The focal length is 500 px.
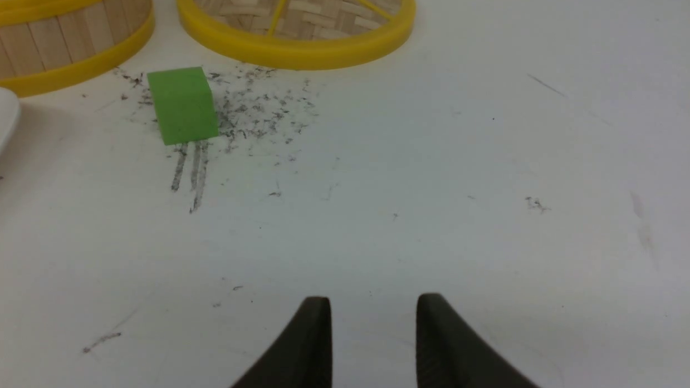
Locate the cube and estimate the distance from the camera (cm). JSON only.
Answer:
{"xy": [182, 103], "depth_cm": 31.8}

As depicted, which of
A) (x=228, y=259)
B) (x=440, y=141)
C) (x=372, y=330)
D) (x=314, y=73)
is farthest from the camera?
(x=314, y=73)

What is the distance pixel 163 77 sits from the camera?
328 millimetres

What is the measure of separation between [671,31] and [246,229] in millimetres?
499

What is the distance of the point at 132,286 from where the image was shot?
0.826ft

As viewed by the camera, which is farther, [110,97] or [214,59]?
[214,59]

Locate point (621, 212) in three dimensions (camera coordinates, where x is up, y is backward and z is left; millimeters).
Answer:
(-12, -314, -172)

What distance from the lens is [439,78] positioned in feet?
1.381

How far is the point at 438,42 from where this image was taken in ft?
1.540

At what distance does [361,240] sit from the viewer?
28.3 cm

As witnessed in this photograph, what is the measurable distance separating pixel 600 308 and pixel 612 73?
0.272 m

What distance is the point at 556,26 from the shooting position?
1.674 ft

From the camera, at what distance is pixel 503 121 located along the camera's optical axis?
1.247ft

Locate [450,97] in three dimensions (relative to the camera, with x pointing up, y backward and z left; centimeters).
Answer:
(7.7, -40.1, -8.4)

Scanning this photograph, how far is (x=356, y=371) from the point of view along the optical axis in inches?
8.86

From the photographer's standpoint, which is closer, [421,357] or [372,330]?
[421,357]

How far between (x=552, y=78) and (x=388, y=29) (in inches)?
5.77

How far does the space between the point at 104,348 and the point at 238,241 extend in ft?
0.270
